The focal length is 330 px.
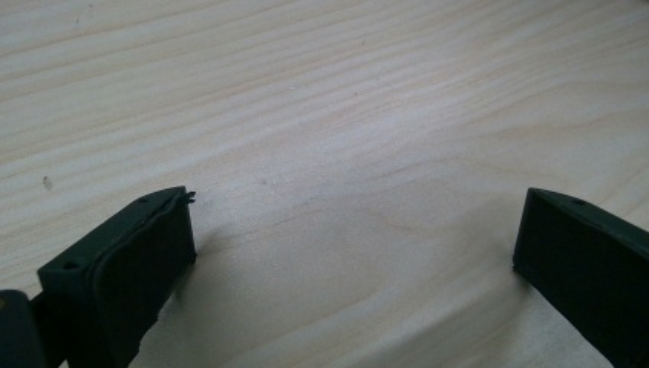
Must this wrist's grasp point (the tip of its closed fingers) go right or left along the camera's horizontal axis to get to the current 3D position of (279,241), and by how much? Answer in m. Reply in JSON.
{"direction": "left", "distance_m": 0.023}

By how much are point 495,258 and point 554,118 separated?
0.060m

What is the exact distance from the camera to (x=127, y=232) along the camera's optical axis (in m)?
0.065

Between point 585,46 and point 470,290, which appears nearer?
point 470,290

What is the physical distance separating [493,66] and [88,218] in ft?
0.504

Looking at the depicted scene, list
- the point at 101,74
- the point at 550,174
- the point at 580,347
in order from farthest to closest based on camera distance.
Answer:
1. the point at 101,74
2. the point at 550,174
3. the point at 580,347

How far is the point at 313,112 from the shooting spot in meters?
0.120

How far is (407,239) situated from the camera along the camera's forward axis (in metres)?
0.100

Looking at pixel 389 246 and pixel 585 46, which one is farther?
pixel 585 46

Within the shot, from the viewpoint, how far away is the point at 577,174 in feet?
0.357

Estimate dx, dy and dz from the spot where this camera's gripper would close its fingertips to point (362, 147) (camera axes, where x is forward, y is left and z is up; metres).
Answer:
(0.000, -0.003, 0.020)

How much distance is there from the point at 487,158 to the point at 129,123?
0.414 feet

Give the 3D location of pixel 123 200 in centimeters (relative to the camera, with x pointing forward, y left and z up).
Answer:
(10.6, 6.4, -0.5)

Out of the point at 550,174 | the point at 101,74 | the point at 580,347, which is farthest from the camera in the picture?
the point at 101,74

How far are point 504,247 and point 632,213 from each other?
0.144 feet

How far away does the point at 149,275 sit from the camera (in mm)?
69

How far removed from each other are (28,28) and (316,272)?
0.525 feet

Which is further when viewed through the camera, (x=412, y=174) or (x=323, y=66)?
(x=323, y=66)

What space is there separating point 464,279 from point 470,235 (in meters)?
0.014

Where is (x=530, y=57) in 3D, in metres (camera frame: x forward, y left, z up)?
(0.132, -0.082, 0.051)

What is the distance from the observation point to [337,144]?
11.4cm

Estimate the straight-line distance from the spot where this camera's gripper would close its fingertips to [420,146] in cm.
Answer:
3.1

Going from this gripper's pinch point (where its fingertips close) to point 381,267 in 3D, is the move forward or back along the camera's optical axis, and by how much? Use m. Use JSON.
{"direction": "back", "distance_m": 0.017}

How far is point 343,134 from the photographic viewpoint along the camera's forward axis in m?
0.116

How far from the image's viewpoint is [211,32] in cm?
13.9

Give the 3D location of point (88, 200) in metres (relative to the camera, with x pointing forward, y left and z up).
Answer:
(0.106, 0.076, -0.005)

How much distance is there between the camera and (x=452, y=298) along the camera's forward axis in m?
0.092
